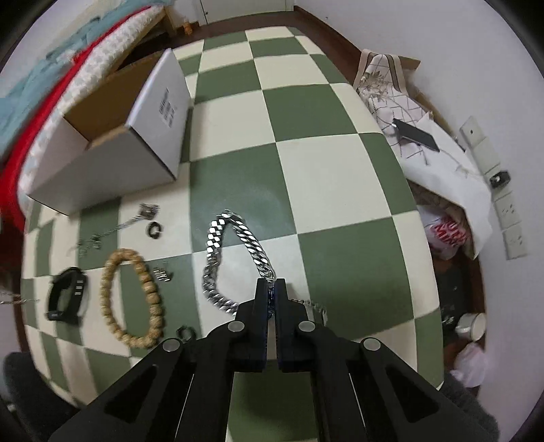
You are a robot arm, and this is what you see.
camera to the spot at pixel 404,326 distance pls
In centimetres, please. Roughly 11.9 cm
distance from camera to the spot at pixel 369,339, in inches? Roughly 2.7 in
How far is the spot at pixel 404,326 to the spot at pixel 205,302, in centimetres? Roughly 14.6 cm
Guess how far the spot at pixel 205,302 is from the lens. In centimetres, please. Roughly 13.5 cm
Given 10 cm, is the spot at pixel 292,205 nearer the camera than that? No
